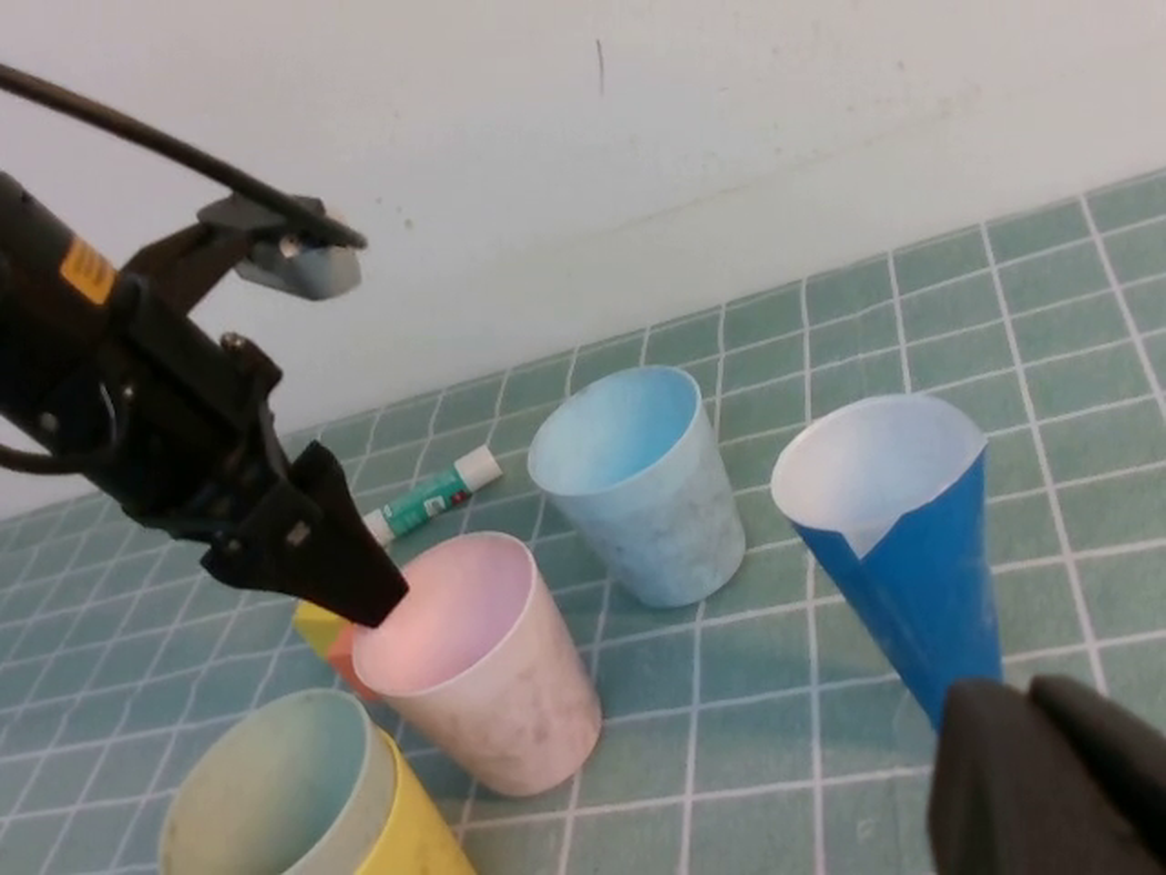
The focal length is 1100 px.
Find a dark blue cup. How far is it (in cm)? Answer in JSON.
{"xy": [904, 545], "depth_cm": 30.0}
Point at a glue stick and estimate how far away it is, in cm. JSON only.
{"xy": [429, 498], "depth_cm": 63.4}
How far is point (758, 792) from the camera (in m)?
0.41
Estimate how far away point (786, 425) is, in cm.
56.0
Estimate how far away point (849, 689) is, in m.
0.42
